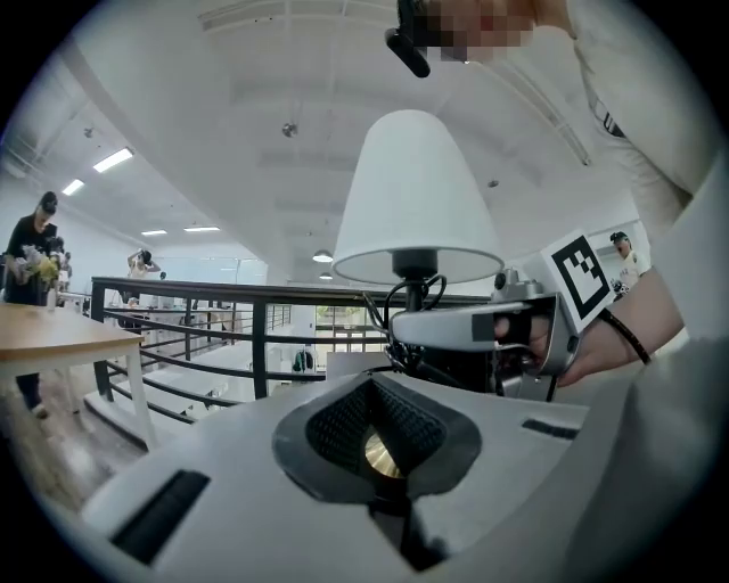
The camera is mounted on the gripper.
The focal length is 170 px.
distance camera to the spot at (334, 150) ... 108.4 in
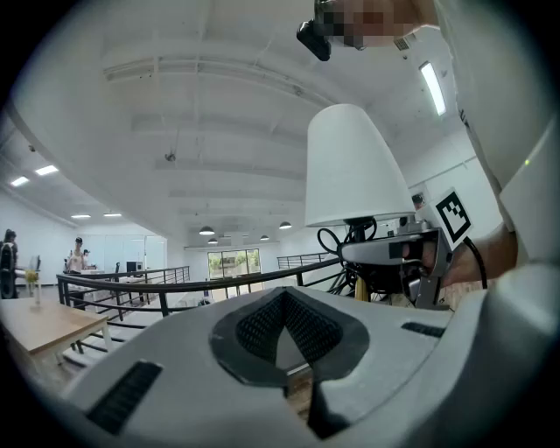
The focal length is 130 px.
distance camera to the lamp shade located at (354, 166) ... 5.2 in
